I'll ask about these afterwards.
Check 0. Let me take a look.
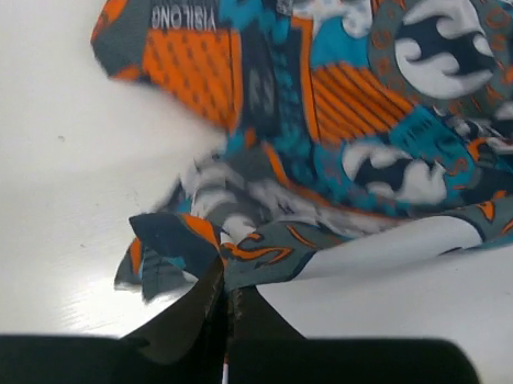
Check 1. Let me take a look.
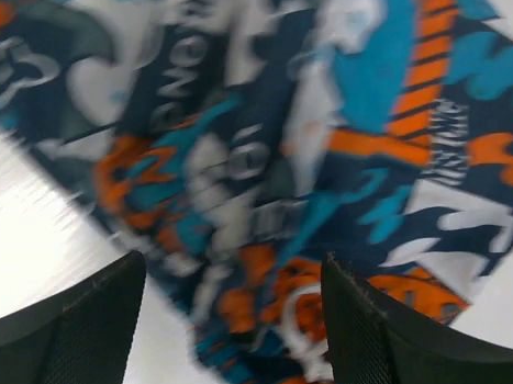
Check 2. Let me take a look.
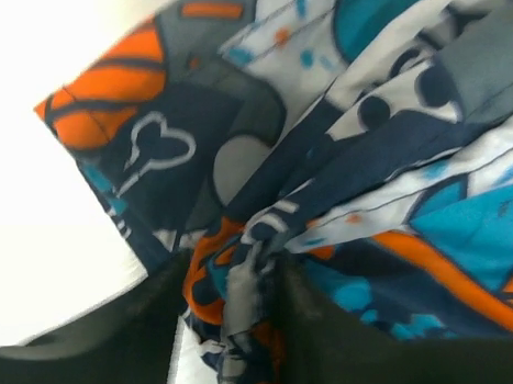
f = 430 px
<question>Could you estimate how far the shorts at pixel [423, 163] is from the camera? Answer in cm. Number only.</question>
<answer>13.8</answer>
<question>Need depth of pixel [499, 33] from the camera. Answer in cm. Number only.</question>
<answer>13.3</answer>
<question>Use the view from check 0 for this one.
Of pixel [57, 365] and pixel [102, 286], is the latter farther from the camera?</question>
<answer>Yep.</answer>
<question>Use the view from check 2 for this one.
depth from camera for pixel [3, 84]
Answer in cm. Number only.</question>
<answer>14.0</answer>
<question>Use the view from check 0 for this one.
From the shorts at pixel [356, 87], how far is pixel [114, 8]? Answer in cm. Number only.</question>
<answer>24.9</answer>
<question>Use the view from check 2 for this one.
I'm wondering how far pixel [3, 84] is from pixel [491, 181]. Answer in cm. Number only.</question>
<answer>16.9</answer>
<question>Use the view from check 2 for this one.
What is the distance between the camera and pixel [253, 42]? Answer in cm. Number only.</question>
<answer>14.6</answer>
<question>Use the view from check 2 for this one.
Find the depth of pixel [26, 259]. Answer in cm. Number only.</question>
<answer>15.5</answer>
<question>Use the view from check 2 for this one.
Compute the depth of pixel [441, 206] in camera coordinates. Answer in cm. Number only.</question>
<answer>14.8</answer>
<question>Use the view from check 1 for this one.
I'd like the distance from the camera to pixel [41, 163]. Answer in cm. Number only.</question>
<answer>21.4</answer>
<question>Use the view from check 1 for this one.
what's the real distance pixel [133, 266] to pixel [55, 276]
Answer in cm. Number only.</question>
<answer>12.2</answer>
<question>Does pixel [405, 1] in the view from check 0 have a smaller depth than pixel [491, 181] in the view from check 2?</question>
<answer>Nope.</answer>
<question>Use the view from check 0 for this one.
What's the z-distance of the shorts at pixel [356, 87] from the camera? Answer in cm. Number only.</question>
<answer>42.0</answer>
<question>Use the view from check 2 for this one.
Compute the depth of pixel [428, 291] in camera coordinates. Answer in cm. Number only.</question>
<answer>15.0</answer>
